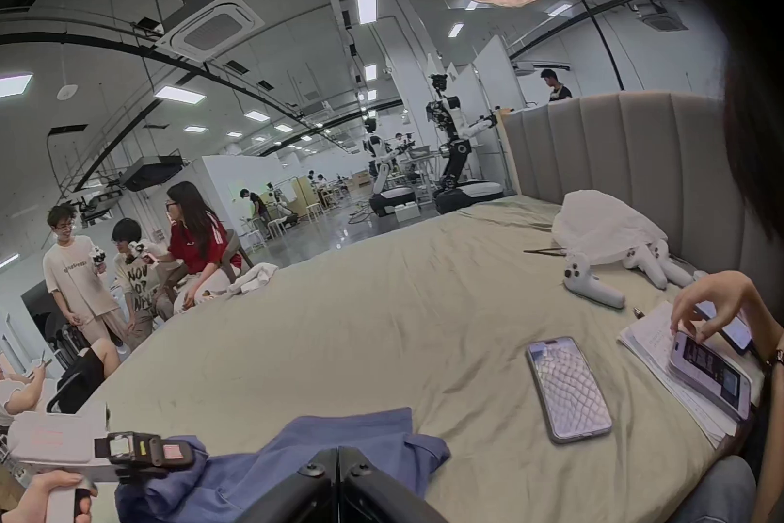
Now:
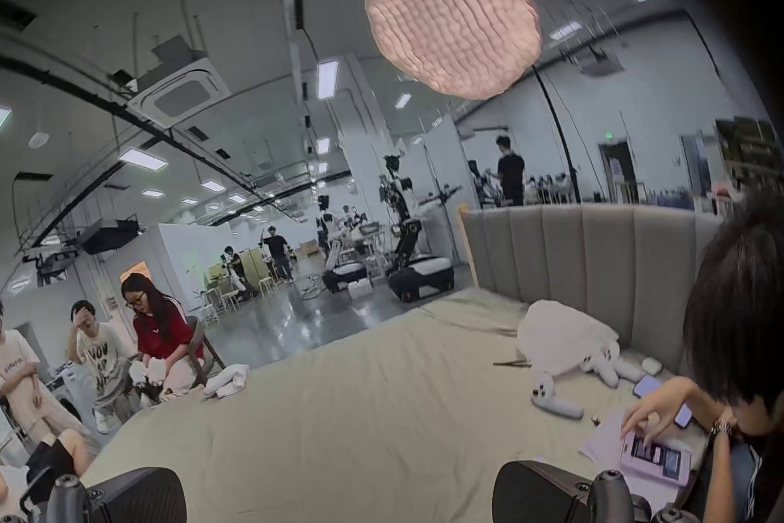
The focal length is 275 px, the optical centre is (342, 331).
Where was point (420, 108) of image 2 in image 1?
[474, 37]
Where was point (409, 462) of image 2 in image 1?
[411, 331]
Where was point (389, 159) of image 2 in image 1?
[435, 78]
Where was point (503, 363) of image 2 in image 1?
[535, 250]
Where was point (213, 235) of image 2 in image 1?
[260, 165]
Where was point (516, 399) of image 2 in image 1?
[546, 281]
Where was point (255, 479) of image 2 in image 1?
[254, 352]
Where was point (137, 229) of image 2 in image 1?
[181, 163]
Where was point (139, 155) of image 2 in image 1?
[176, 90]
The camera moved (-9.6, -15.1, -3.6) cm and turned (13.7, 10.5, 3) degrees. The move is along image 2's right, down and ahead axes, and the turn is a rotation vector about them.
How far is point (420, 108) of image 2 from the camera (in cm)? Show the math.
Match in image 1: (474, 37)
Lens distortion: too large to triangulate
Estimated depth ~ 587.1 cm
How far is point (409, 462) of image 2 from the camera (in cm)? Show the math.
Match in image 1: (411, 331)
Lens distortion: too large to triangulate
Estimated depth ~ 49.2 cm
